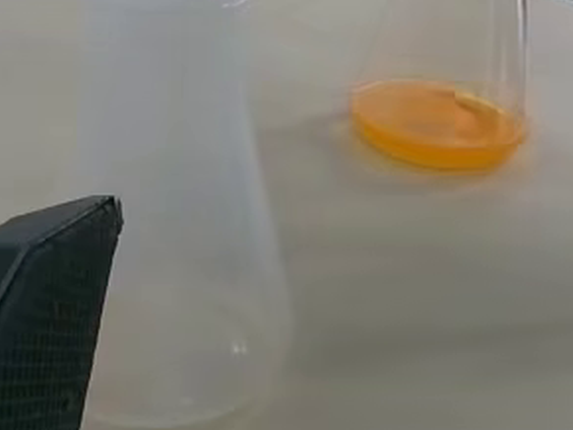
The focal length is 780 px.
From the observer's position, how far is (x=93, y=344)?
9.3 centimetres

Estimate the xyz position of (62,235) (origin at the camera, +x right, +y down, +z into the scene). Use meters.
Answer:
(-0.023, 0.002, 0.082)

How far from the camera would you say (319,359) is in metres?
0.255

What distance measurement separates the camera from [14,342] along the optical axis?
0.228 feet

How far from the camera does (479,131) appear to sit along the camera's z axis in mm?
373

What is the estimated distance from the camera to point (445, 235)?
1.105 feet

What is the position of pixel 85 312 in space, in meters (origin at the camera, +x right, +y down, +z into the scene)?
(-0.023, 0.011, 0.090)

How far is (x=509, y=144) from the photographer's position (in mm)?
378

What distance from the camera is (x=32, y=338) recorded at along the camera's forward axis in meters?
0.073

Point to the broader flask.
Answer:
(445, 40)

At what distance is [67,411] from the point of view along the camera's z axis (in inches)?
3.30
